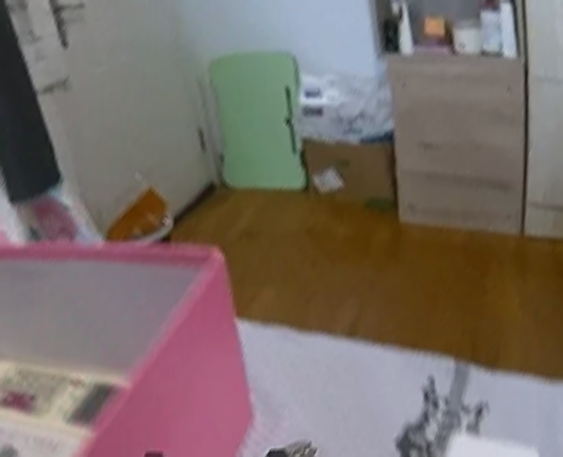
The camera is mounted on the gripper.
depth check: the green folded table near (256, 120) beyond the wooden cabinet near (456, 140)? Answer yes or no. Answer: yes
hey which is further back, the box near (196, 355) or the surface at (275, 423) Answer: surface at (275, 423)
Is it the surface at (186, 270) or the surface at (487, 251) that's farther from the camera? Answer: surface at (487, 251)
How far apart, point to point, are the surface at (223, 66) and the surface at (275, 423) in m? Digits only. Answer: 2.27
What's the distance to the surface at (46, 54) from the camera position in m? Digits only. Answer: 1.66
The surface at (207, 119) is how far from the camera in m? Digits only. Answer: 2.56
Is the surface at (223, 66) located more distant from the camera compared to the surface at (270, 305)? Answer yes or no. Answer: yes
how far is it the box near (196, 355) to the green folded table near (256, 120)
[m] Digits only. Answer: 2.29
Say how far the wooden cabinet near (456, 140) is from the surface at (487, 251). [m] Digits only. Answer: 0.38
